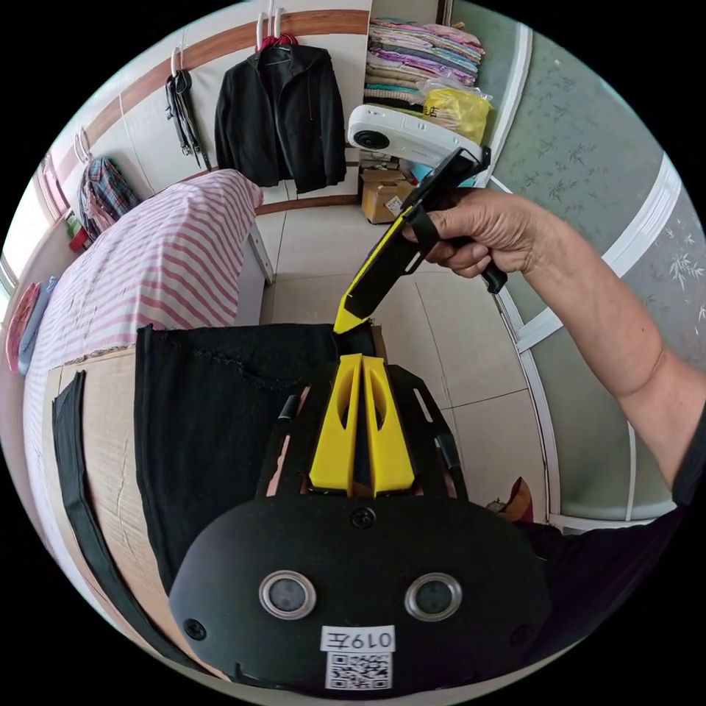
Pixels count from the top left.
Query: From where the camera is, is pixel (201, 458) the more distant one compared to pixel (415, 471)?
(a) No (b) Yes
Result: b
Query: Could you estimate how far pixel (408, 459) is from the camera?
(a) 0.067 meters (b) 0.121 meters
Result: a
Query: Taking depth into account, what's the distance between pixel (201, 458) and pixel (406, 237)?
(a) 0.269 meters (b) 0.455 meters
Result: a
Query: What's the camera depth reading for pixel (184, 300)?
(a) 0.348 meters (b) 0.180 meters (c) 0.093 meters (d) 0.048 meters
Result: a
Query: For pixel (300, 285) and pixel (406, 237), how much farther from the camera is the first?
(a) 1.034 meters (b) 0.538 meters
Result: a
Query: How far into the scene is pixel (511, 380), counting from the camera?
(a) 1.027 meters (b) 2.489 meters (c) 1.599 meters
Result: a
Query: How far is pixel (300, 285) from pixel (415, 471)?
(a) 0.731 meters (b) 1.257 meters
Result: b
